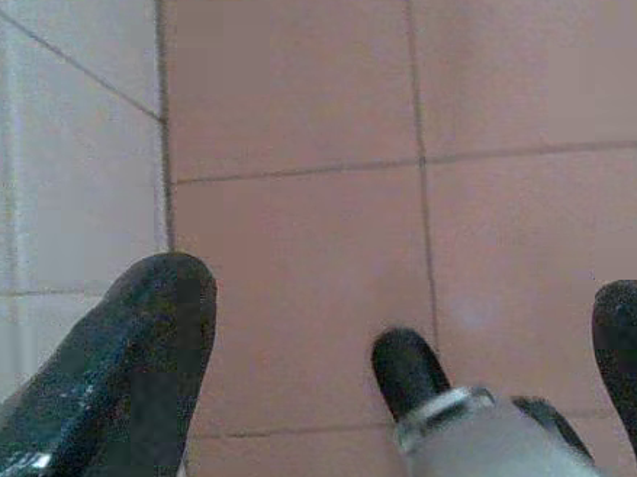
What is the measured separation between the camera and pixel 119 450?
0.066m

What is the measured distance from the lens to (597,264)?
63.1 centimetres

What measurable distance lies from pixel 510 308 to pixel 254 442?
32.4 cm

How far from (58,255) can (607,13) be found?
61.6 centimetres

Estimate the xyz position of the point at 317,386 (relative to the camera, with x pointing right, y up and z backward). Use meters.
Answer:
(-0.002, -0.167, -0.668)

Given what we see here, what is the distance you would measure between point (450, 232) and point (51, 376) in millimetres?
617

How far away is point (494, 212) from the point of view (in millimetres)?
652

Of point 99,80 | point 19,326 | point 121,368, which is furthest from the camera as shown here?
point 99,80

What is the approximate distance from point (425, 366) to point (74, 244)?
36.9cm

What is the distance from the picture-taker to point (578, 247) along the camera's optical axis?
0.637m

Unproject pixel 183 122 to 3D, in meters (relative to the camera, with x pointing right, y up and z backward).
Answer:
(-0.157, 0.135, -0.714)

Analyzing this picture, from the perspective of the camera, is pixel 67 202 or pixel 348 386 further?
pixel 348 386

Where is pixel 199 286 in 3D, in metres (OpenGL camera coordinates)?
(-0.019, -0.008, -0.095)

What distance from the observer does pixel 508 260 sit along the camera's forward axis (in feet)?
2.126

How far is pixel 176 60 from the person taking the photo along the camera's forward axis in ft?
2.358

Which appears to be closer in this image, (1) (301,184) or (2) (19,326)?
(2) (19,326)

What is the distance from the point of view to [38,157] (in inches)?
18.18

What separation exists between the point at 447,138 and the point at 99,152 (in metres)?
0.362

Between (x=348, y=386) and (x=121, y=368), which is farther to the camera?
(x=348, y=386)

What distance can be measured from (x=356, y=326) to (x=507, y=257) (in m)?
0.186

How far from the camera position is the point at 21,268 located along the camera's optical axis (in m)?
0.429

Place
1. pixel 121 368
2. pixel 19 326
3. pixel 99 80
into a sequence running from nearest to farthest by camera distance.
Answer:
1. pixel 121 368
2. pixel 19 326
3. pixel 99 80

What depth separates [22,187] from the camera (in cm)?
44.1
